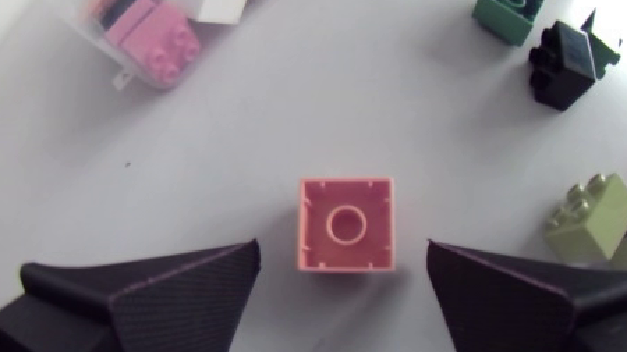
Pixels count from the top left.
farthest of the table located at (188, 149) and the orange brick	table
